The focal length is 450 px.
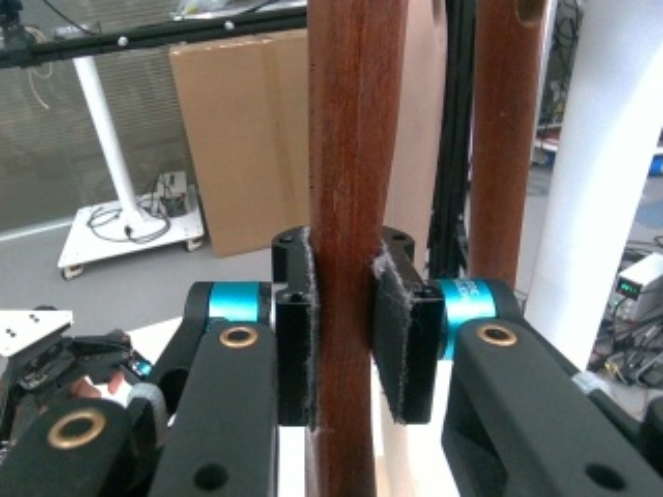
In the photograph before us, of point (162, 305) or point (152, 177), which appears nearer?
point (162, 305)

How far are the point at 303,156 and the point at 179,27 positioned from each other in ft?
3.08

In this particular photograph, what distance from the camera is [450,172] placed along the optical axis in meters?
1.41

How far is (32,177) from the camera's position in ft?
7.48

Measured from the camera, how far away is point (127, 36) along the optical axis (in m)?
0.97

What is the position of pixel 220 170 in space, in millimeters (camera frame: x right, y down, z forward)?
(-464, -324, 1844)

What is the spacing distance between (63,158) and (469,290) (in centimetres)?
270.2

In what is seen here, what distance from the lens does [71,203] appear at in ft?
7.92

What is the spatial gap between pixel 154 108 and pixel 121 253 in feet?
2.83

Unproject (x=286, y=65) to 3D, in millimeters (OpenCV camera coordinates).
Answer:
(-175, -706, 1722)

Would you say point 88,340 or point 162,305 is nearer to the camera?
point 88,340

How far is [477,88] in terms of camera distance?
0.14 metres

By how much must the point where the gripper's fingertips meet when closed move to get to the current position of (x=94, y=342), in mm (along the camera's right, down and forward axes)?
(-233, 87, 312)

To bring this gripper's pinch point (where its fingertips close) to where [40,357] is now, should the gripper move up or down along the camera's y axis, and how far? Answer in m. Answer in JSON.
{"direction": "down", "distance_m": 0.092}

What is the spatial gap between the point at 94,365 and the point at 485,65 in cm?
42.9

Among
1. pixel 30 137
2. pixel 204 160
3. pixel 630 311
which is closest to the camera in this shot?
pixel 630 311

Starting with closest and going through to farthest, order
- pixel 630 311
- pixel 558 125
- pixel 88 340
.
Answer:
1. pixel 88 340
2. pixel 630 311
3. pixel 558 125

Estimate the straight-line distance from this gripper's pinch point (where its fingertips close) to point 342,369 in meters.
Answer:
0.03

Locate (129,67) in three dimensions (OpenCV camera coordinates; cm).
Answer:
(-103.0, -92.4, 220.2)

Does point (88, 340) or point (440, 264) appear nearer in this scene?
point (88, 340)

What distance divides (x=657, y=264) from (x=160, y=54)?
228.4cm

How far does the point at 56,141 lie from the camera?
2253 mm

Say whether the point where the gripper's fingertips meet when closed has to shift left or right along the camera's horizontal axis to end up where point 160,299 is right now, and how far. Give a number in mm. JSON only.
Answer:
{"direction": "left", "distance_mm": 694}

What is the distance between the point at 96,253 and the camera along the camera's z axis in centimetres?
195.9

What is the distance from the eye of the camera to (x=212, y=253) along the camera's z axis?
2035 millimetres

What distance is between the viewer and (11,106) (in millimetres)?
2111

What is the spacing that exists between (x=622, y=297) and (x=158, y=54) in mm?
2254
